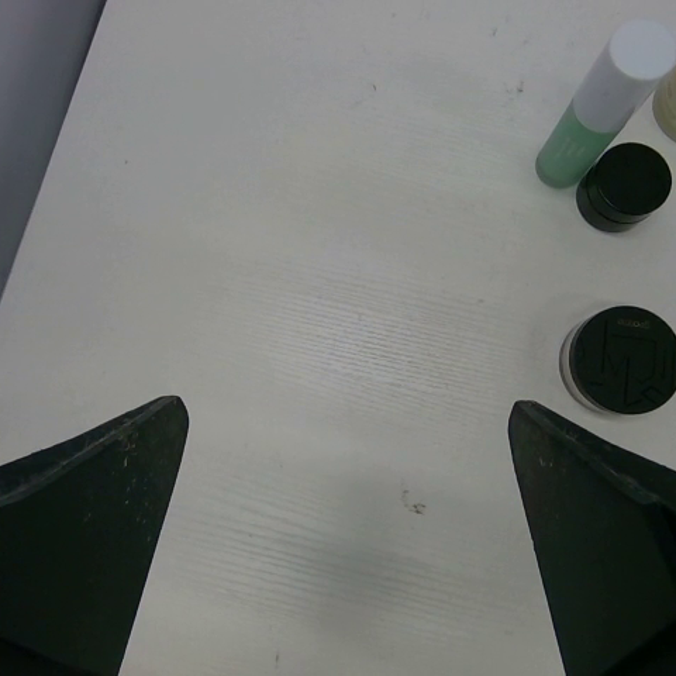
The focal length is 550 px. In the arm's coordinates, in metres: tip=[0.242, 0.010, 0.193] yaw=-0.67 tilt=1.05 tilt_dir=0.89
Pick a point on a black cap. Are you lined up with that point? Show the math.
Black cap: at (624, 186)
Where the gripper would land if lowered straight down: (357, 427)
Offset right in the image: about 0.153 m
Offset up in the image: about 0.135 m
Image right, in the arm's axes = (cos(yaw), sin(yaw)) = (cos(-0.67), sin(-0.67)) = (0.784, -0.621)
Image up, in the arm's axes = (-sin(yaw), cos(yaw)) = (0.621, 0.784)
Move = offset right * image right + offset up * image up = 0.153 * (0.784, -0.621) + 0.135 * (0.621, 0.784) = (0.204, 0.011) m
Target = tip + move = (0.242, 0.010) + (0.204, 0.011) = (0.446, 0.021) m
Length of the move = sqrt(0.204^2 + 0.011^2) = 0.204 m
Lined up (within 0.02 m)? 0.204 >= 0.02, so no
